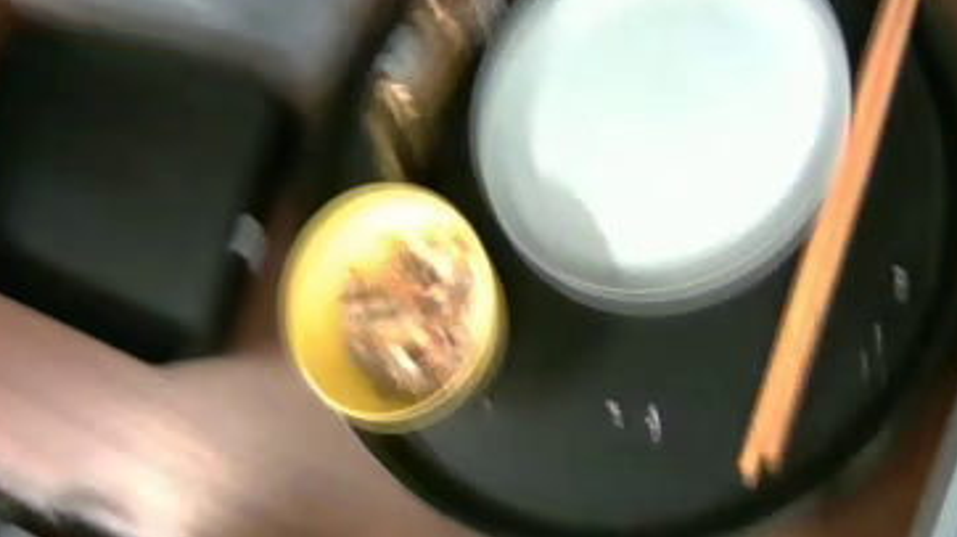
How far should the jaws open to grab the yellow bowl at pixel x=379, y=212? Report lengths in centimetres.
11.8 centimetres.
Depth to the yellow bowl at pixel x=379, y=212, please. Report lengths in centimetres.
45.9 centimetres.
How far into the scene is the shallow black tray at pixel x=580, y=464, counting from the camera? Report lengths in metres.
0.439 metres.
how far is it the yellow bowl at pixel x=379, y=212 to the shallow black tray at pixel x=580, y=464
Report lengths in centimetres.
17.0 centimetres.
